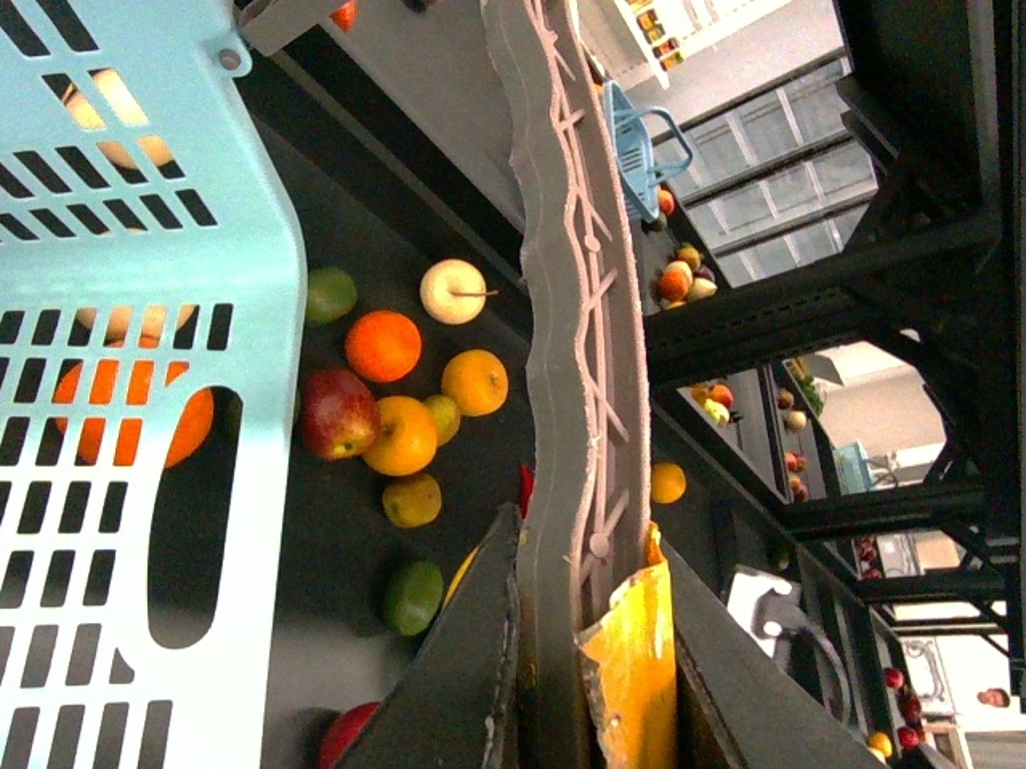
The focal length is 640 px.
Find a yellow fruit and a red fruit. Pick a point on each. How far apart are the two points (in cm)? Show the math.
Yellow fruit: pixel (475, 380), depth ≈ 79.0 cm
Red fruit: pixel (340, 417), depth ≈ 58.6 cm
Difference in the image plane ≈ 11.7 cm
Depth difference = 79.0 − 58.6 = 20.4 cm
Straight-line distance = √(difference in the image plane² + depth difference²) = √(11.7² + 20.4²) = 23.5 cm
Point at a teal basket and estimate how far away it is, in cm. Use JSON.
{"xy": [145, 204], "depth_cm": 25.7}
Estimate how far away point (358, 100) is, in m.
0.768
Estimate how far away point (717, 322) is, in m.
1.070
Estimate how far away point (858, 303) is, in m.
0.968
